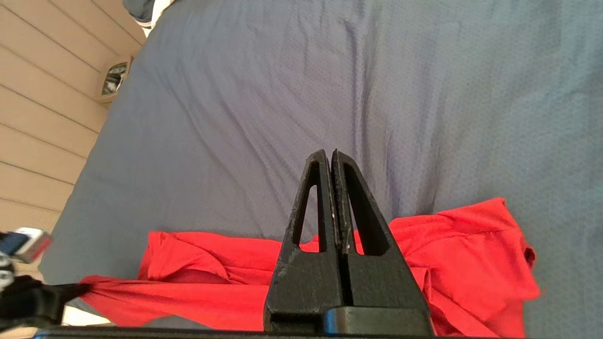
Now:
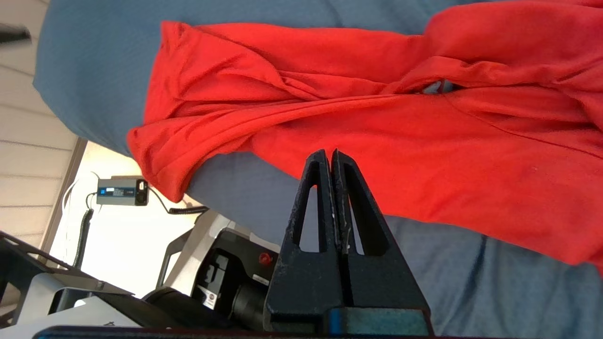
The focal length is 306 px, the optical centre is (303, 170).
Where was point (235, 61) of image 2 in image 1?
[198, 260]
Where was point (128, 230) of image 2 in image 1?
out of view
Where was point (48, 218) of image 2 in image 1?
out of view
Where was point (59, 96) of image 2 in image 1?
[63, 281]
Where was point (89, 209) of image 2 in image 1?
out of view
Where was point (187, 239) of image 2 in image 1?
out of view
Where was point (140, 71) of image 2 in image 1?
[131, 264]
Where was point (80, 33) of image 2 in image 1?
[87, 234]
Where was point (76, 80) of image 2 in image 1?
[79, 269]
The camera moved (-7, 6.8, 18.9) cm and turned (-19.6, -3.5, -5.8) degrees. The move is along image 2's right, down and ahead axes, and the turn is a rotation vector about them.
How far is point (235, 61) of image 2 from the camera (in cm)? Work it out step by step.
Same point in image 1: (198, 260)
Lens distortion: small
Corrected for the turn = (198, 260) rotated by (19.6, 3.5, 5.8) degrees = (219, 143)
Parallax in y = 143 - 61 = 82 px
Pixels from centre = 143 - 170 = -27 px
Depth = (focal length × move down - pixels from centre × move ahead) / parallax = (306 × 6.8 - (-27) × 18.9) / 82 = (2080.8 - (-510.3)) / 82 = 2591.1 / 82 = 31.6 cm
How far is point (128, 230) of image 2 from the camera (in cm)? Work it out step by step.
Same point in image 1: out of view, so can't triangulate
Estimated depth ≈ 125.6 cm
